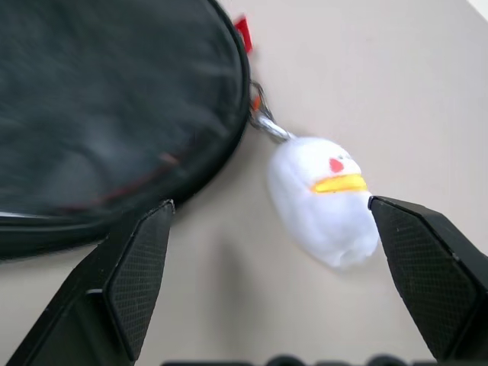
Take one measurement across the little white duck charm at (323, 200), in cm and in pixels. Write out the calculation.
Actual size ≈ 4.8 cm
Edge pixels: (283, 221), (364, 181)
Size in the image = √((364 - 283)² + (221 - 181)²) = 90 px
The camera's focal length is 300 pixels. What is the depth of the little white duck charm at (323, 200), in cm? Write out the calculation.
Depth = focal length · actual size / size in the image = 300 · 4.8 / 90 = 16.0 cm
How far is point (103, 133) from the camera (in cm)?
14.7
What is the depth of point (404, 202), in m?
0.09
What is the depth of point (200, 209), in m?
0.16
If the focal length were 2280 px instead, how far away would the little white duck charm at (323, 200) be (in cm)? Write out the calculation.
Depth = focal length · actual size / size in the image = 2280 · 4.8 / 90 = 121.6 cm
